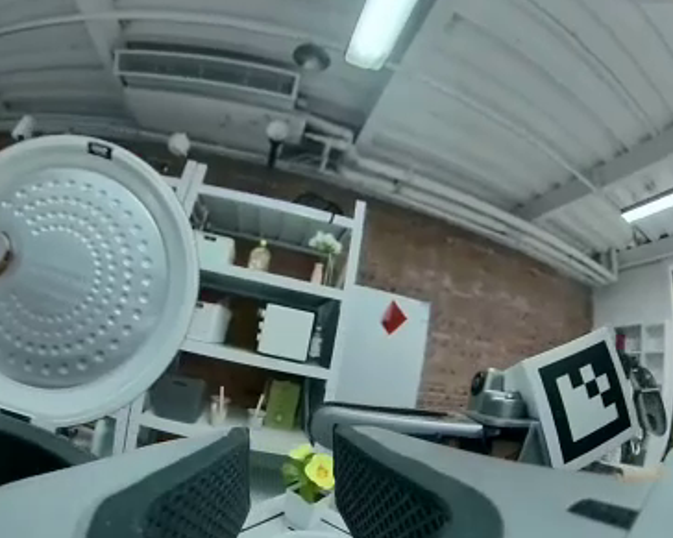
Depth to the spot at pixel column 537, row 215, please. 254.8 centimetres
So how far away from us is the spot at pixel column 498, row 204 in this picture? 284.2 centimetres
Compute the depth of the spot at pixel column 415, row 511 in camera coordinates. 6.4 centimetres
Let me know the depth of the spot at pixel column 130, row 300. 20.1 centimetres
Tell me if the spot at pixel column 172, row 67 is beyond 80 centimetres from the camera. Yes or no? yes
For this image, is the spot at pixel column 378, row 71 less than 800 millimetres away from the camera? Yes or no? no
